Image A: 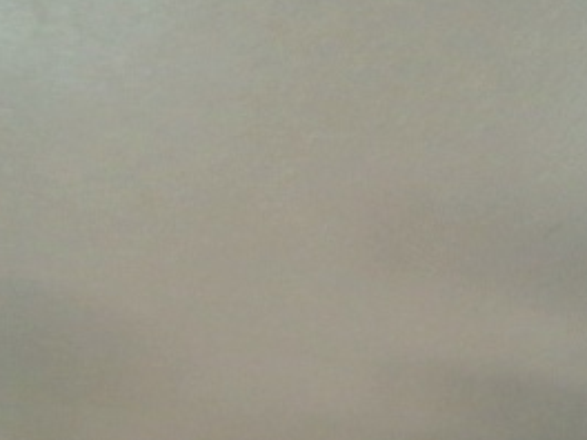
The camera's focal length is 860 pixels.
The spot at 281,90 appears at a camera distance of 12.3 in.
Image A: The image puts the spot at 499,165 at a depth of 12.2 in.
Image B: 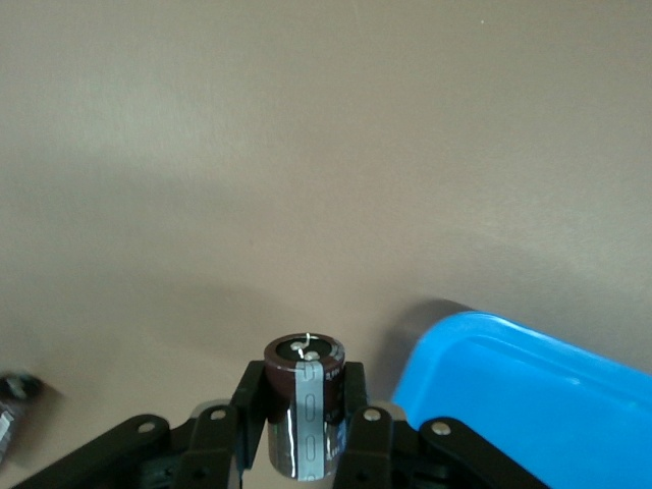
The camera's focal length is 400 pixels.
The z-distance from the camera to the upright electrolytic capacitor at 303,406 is 5.4 in.
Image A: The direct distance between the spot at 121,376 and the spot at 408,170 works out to 5.3 in.
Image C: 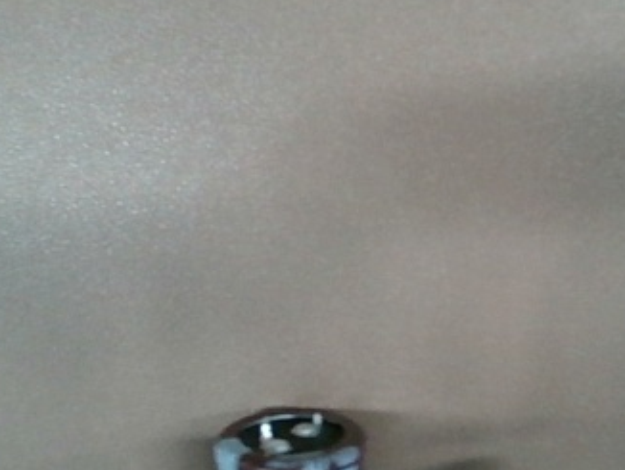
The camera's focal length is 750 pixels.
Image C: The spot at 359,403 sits 6.5 in from the camera.
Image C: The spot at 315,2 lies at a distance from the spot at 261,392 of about 3.3 in.
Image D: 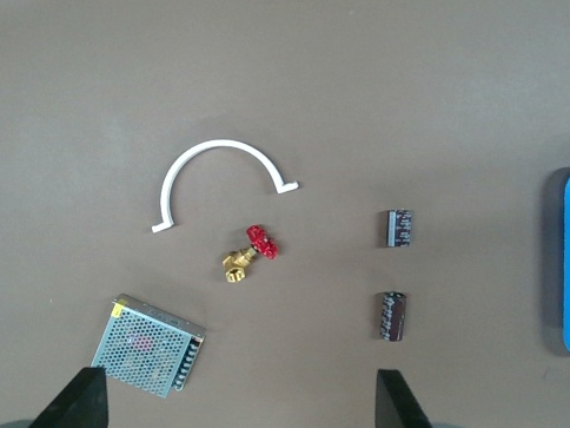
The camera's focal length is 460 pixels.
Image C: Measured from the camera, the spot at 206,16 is 6.3 in away.
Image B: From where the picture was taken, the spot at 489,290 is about 9.8 in away.
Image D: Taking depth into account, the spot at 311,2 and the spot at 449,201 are 12.5 in apart.
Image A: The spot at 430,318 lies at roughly 12.5 in from the camera.
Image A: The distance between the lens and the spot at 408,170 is 12.3 in.
